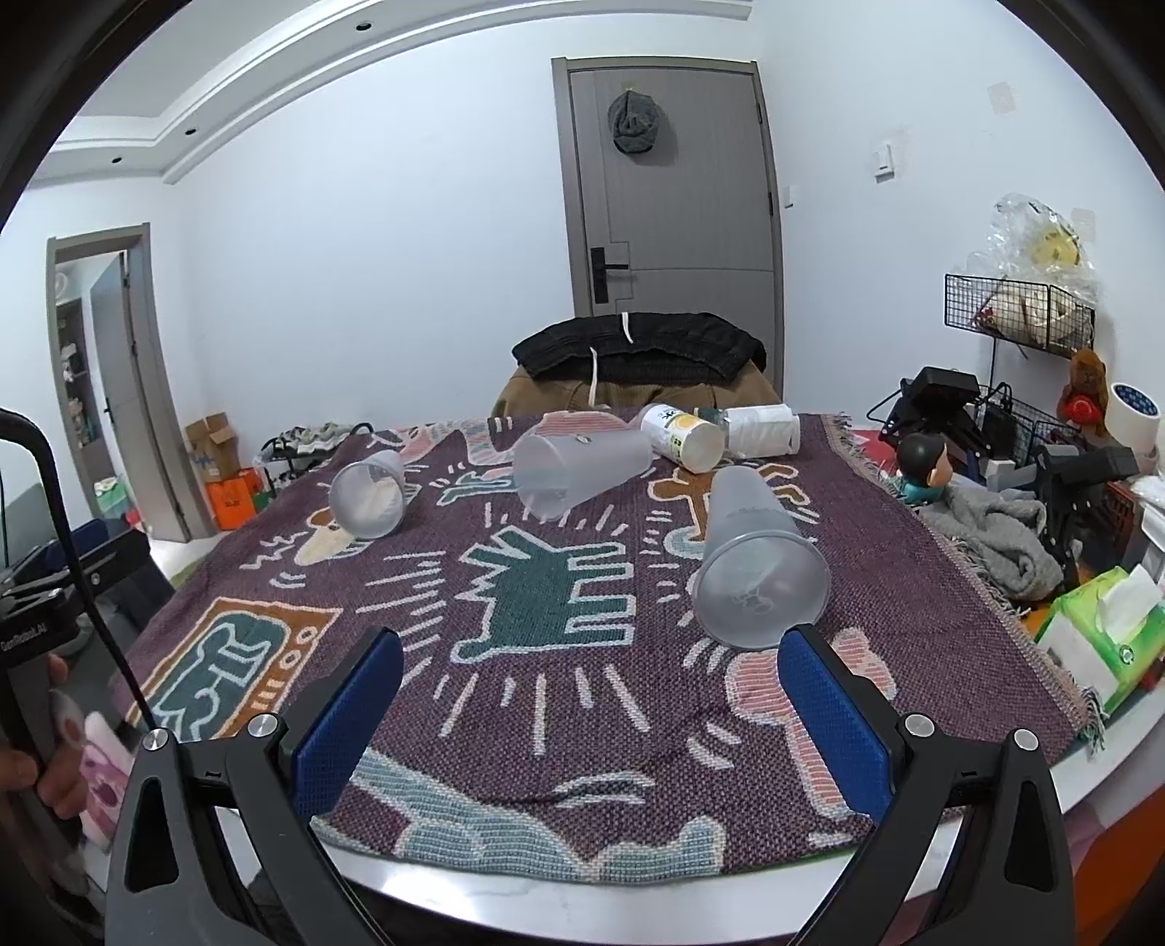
width of the yellow-labelled can	5.8 cm
the white bottle at (761, 430) - width	6.5 cm
